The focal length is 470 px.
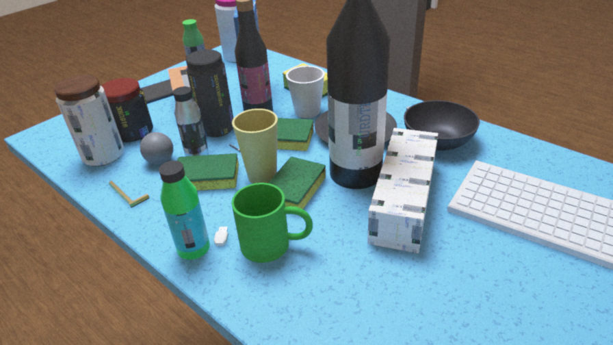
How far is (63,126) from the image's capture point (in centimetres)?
95.4

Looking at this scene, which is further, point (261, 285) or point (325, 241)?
point (325, 241)

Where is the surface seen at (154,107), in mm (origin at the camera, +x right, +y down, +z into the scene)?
(-324, -138, 998)

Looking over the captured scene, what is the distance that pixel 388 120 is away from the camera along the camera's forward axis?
885 mm

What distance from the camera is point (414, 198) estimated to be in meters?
0.631

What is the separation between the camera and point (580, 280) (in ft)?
1.934

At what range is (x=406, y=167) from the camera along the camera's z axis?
2.252ft

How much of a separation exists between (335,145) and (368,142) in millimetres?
52

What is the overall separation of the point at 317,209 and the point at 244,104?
31.0cm

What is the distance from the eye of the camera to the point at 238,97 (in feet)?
3.331

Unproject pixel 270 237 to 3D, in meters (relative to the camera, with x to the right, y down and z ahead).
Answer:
(-0.047, 0.085, 0.614)

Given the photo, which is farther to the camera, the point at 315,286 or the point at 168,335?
the point at 168,335

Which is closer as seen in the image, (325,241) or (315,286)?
(315,286)

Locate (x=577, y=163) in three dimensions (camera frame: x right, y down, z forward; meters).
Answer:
(0.449, -0.015, 0.777)

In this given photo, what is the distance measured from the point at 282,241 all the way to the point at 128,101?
1.388 ft

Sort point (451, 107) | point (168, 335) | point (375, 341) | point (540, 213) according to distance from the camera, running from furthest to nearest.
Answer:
point (168, 335)
point (451, 107)
point (540, 213)
point (375, 341)

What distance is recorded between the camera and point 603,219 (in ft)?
2.128

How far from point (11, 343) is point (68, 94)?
1271 mm

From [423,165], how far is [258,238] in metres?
0.266

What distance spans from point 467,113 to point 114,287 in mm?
1472

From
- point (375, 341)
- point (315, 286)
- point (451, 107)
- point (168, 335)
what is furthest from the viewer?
point (168, 335)

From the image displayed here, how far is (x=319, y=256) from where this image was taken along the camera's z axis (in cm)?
64.4

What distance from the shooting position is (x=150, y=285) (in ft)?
5.788
